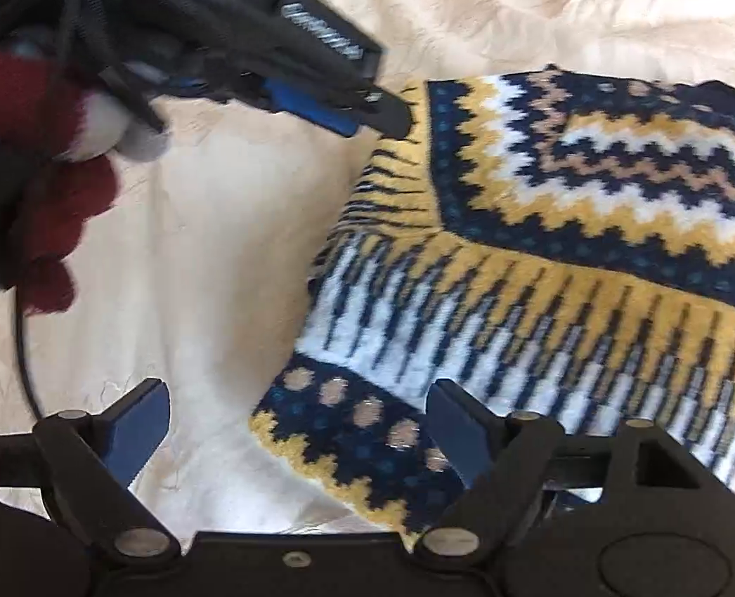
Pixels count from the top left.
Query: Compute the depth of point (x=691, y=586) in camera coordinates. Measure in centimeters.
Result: 4.6 cm
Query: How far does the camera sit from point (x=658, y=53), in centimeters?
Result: 27.6 cm
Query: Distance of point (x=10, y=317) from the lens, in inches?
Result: 11.3 in
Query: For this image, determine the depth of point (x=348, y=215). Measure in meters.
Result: 0.256 m
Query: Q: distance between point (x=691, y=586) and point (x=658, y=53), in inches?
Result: 13.2 in
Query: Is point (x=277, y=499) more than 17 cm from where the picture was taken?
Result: Yep
